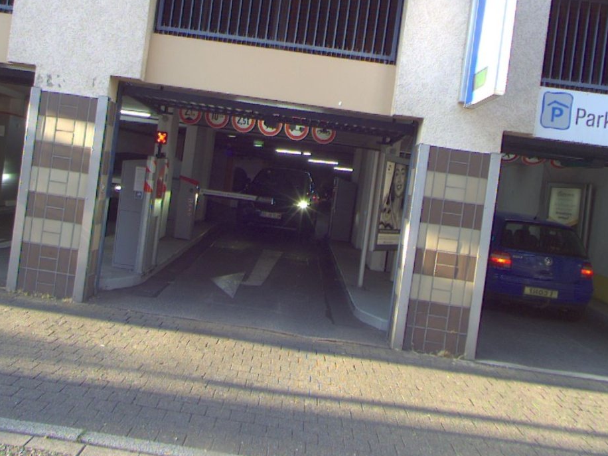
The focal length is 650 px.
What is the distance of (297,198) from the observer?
52.4ft

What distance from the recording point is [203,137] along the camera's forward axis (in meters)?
15.1

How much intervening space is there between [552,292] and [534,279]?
0.27 m

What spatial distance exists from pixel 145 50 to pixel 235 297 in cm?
326

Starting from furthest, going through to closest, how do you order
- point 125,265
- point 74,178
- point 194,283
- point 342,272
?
point 342,272, point 194,283, point 125,265, point 74,178

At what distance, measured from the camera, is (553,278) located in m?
9.35

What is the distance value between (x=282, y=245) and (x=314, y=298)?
5.33 metres

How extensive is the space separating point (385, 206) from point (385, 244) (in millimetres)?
565

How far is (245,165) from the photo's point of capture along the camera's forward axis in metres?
34.6

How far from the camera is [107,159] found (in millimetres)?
6746

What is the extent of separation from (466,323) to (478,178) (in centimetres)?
140

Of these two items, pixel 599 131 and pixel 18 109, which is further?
pixel 18 109

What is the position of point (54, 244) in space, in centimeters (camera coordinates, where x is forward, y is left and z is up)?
(659, 257, -17)

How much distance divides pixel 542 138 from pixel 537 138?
6cm

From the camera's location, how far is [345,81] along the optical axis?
22.0 feet

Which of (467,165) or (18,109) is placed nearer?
(467,165)

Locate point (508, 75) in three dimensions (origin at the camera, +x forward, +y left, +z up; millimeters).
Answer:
(5410, -1665, 1207)

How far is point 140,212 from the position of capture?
325 inches

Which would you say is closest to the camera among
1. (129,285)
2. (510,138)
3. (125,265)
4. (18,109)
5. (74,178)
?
(74,178)

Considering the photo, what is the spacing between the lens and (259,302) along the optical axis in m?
8.23

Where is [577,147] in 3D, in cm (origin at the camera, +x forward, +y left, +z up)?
(706, -288, 83)

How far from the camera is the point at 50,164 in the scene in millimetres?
6524

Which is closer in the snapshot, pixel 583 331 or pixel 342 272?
pixel 583 331
